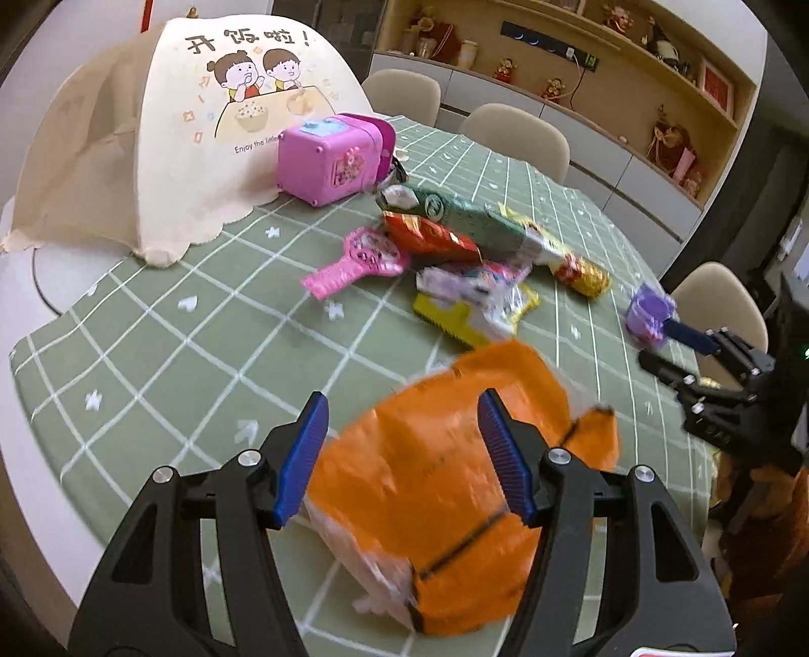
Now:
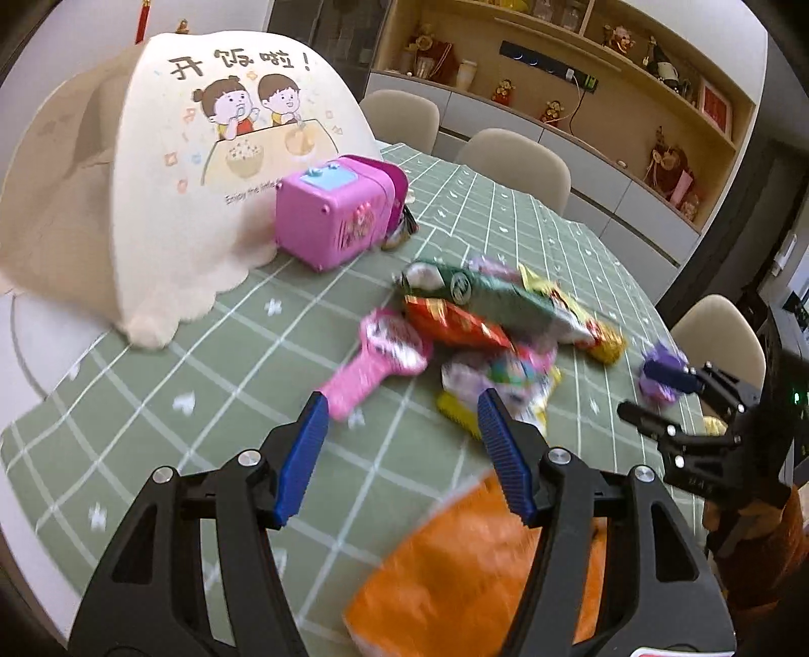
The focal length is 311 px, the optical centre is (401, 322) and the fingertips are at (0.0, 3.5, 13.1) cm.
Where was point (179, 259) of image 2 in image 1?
[193, 197]
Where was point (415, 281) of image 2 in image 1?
[393, 200]
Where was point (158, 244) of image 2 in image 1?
[175, 184]
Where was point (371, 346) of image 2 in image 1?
[354, 253]
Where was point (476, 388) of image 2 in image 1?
[445, 286]
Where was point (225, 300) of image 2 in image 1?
[231, 229]
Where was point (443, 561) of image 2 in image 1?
[405, 433]
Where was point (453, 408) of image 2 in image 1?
[428, 309]
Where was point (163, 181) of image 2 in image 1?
[181, 133]
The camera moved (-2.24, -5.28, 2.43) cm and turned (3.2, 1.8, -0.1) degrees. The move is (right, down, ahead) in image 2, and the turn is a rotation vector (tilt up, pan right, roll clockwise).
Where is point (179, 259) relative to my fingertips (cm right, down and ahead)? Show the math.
Same point in image 1: (193, 197)
Lens distortion: too large to triangulate
Depth by eye ≈ 19.3 cm
Right of the camera ≈ -17.2 cm
Down from the camera ≈ -4.9 cm
From the fingertips = (right, down, depth) - fingertips = (-17.2, -4.9, 19.3) - (0.0, 3.5, 13.1) = (-17.2, -8.4, 6.2) cm
Between the fingers? no
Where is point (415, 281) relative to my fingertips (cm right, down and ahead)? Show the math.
Same point in image 1: (393, 200)
Lens distortion: too large to triangulate
Depth by eye ≈ 20.0 cm
Right of the camera = (x - centre x) * depth / focal length = (415 - 401) * 20.0 / 311 = 0.9 cm
Down from the camera = (y - centre y) * depth / focal length = (281 - 322) * 20.0 / 311 = -2.6 cm
From the fingertips = (right, down, depth) - fingertips = (0.9, -2.6, 20.0) - (0.0, 3.5, 13.1) = (0.9, -6.1, 6.9) cm
Between the fingers? no
